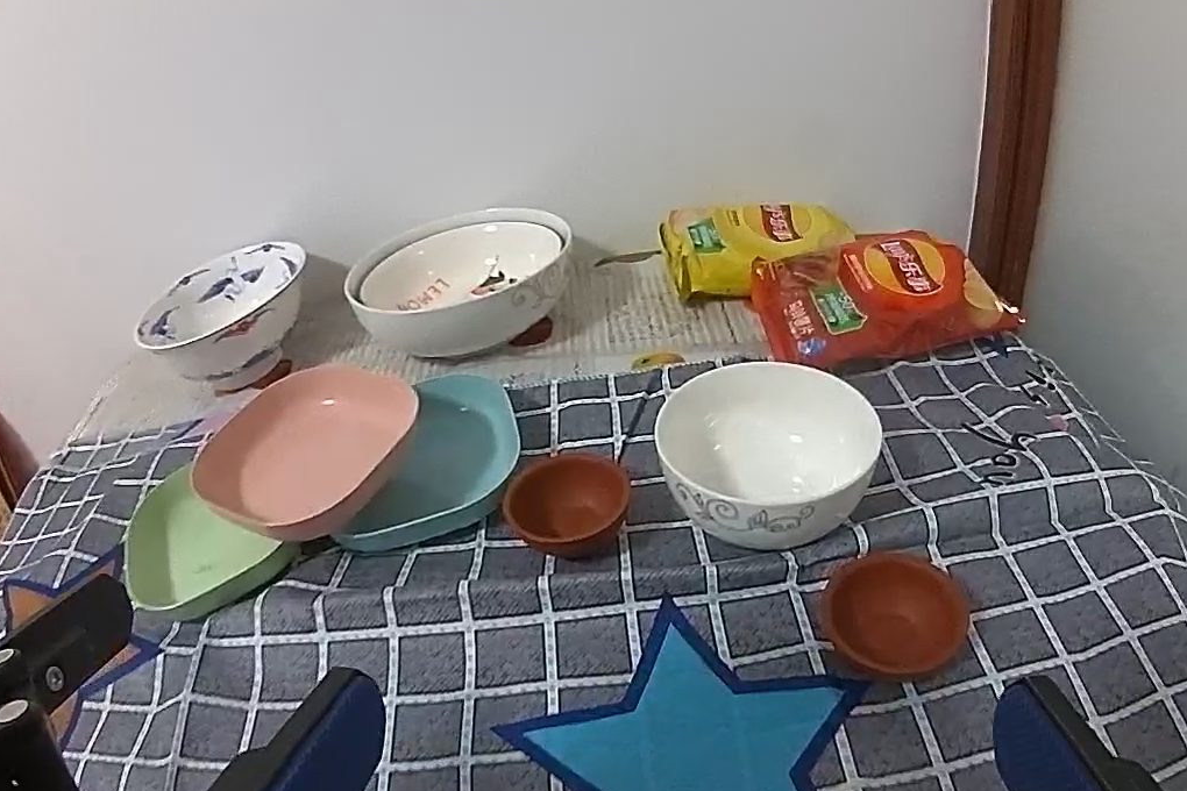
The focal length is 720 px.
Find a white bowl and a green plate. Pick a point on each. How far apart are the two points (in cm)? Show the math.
White bowl: pixel (767, 451), depth ≈ 42.5 cm
Green plate: pixel (194, 550), depth ≈ 41.0 cm
Difference across the image ≈ 39.4 cm
Depth difference = 42.5 − 41.0 = 1.5 cm
Total distance = √(difference across the image² + depth difference²) = √(39.4² + 1.5²) = 39.4 cm
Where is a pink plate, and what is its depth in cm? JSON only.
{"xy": [307, 451], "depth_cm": 42.2}
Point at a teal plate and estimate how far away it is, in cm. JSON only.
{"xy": [445, 472], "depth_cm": 45.6}
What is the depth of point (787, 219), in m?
0.609
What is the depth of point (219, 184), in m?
0.557
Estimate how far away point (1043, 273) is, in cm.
67.5
